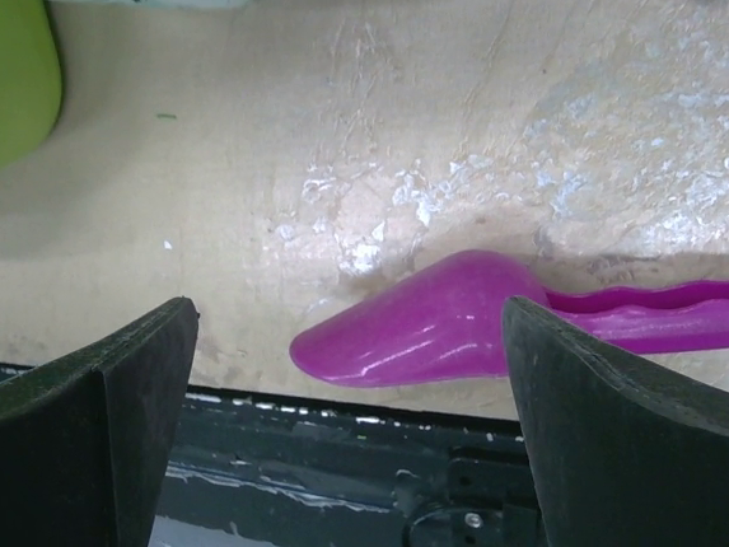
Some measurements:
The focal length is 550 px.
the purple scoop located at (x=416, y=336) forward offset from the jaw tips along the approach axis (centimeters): 3.0
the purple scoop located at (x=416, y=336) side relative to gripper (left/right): right
